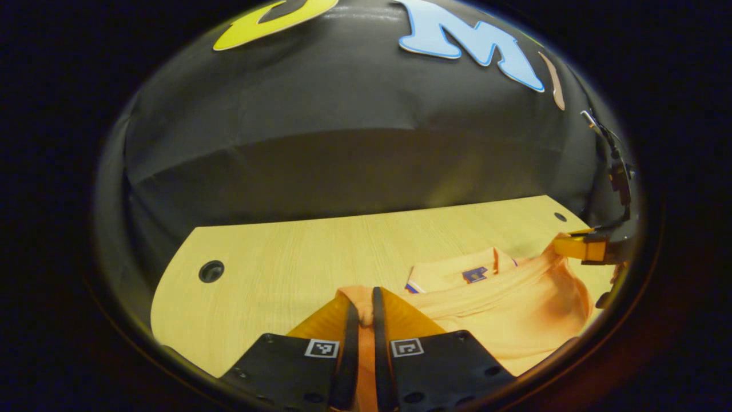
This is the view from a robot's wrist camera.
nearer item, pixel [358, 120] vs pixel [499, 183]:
pixel [358, 120]
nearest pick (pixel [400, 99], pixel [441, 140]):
pixel [400, 99]
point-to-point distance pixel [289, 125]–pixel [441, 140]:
26.2 cm
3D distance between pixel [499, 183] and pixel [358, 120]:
38.0 cm
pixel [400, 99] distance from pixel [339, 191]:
21.2 cm
